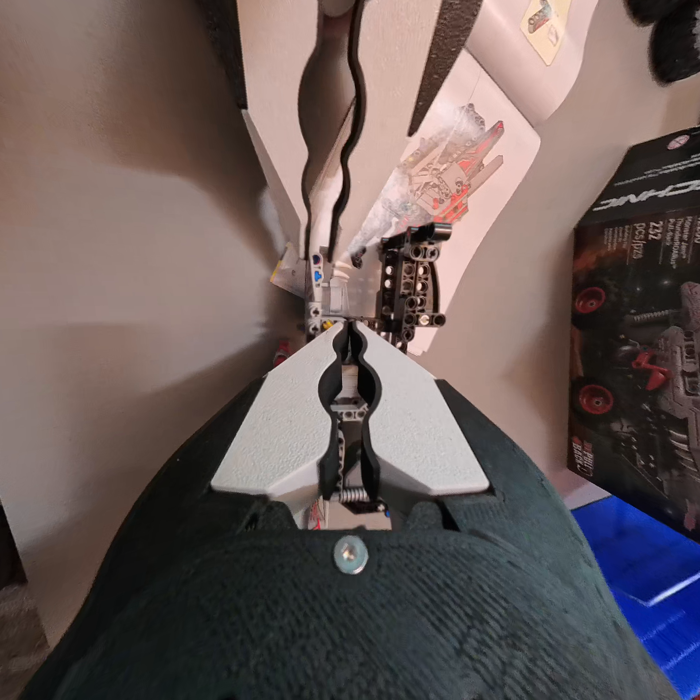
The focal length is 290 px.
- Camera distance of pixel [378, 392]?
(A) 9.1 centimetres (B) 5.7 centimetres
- (A) 9.1 centimetres
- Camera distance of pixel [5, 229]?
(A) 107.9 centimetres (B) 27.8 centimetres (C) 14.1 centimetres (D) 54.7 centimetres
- (C) 14.1 centimetres
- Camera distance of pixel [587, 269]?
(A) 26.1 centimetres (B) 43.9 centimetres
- (A) 26.1 centimetres
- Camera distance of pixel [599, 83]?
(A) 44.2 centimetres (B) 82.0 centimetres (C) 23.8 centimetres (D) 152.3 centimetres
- (C) 23.8 centimetres
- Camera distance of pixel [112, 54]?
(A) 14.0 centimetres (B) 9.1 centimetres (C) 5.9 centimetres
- (A) 14.0 centimetres
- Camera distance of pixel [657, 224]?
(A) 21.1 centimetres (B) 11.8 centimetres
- (A) 21.1 centimetres
